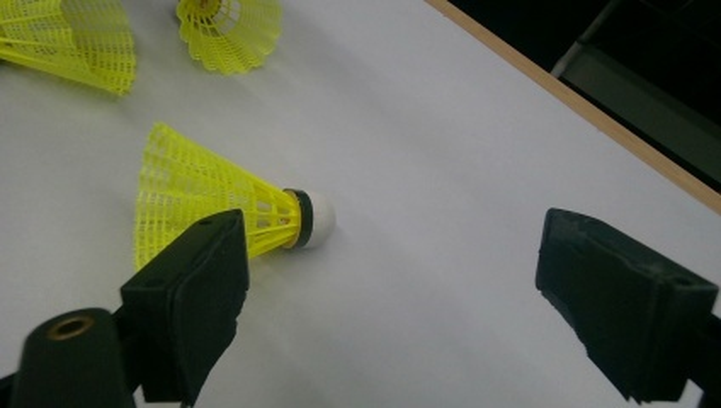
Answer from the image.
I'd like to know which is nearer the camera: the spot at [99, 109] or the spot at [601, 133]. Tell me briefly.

The spot at [99, 109], by the look of it.

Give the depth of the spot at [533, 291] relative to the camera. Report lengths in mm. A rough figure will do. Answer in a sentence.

Its depth is about 208mm.

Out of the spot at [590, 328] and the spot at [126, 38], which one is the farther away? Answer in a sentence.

The more distant is the spot at [126, 38].

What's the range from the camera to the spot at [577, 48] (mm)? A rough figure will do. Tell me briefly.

About 1421mm from the camera.

